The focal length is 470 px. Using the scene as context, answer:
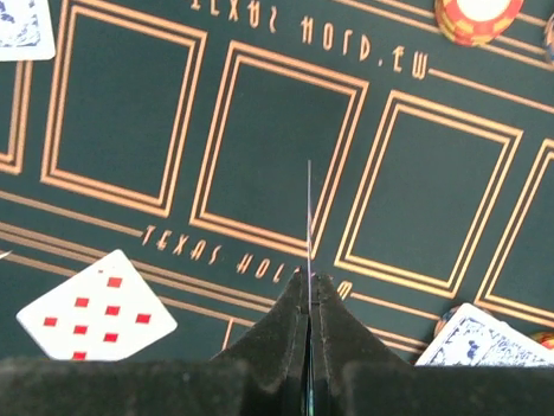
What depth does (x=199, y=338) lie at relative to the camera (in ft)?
1.01

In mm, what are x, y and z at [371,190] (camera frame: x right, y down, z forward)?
(55, -10, 269)

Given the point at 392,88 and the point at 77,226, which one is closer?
the point at 392,88

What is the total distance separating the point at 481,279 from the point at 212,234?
6.61 inches

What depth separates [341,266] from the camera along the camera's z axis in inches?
11.17

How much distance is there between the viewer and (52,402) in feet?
0.11

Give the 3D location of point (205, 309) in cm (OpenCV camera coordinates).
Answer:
(-4.6, 6.6, 30.2)

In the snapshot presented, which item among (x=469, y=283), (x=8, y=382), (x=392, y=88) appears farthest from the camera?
(x=469, y=283)

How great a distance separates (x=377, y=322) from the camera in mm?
291

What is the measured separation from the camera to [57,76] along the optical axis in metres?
0.27

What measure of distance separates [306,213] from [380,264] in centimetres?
5.6

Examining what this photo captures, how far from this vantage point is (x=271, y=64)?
257 mm

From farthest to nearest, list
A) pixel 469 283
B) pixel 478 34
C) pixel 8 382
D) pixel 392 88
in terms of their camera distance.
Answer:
pixel 469 283 → pixel 392 88 → pixel 478 34 → pixel 8 382

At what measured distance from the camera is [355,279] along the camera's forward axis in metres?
0.28

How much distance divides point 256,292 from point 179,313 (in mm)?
53

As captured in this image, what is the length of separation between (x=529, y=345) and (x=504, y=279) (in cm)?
4.3

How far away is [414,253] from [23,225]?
24.3cm

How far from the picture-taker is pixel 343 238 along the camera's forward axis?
27.9 centimetres

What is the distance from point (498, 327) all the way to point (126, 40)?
0.896 feet

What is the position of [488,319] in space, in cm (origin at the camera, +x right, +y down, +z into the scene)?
(12.8, 6.8, 27.0)

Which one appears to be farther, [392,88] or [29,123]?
[29,123]

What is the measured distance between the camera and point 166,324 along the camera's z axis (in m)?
0.31

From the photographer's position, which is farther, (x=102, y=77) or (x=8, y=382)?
(x=102, y=77)
